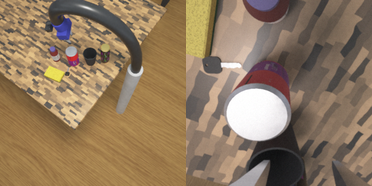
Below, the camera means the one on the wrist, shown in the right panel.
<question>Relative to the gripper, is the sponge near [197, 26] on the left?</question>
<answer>Yes</answer>
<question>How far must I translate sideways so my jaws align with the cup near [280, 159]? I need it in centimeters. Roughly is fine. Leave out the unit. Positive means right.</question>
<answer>-4</answer>
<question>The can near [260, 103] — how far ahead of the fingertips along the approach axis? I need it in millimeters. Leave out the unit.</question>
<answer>50</answer>
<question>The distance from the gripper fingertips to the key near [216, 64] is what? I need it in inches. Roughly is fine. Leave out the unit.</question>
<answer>8</answer>
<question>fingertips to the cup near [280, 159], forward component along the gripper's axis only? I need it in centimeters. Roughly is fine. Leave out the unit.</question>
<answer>16</answer>
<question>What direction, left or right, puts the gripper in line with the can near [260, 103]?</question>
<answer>left</answer>
